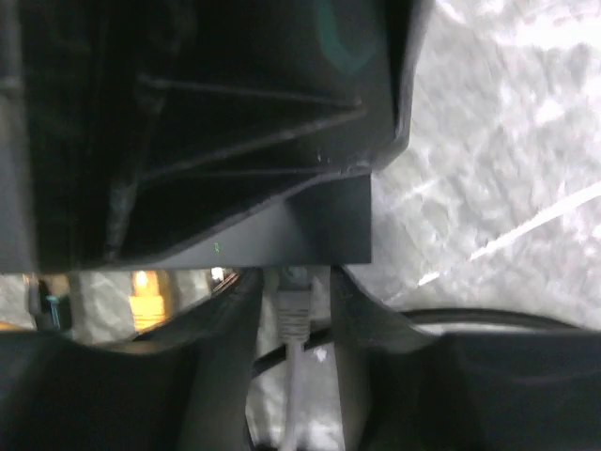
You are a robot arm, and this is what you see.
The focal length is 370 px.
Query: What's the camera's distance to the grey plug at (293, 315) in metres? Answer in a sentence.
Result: From the viewpoint of this photo, the grey plug at (293, 315) is 0.156 m away.
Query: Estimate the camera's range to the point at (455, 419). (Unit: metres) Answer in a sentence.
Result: The estimated depth of the point at (455, 419) from the camera is 0.029 m.
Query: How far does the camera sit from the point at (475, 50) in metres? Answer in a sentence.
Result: In this image, the depth of the point at (475, 50) is roughly 0.141 m.
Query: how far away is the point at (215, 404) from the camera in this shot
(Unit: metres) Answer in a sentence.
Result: In this image, the depth of the point at (215, 404) is roughly 0.070 m.
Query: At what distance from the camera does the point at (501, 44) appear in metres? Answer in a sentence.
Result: The z-distance from the camera to the point at (501, 44) is 0.140 m.
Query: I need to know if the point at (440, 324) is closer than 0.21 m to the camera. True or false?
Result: true
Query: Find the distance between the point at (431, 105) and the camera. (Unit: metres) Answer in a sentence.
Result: Along the camera's viewing axis, the point at (431, 105) is 0.145 m out.
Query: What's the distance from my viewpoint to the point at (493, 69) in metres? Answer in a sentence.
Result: In camera coordinates, the point at (493, 69) has a depth of 0.142 m.
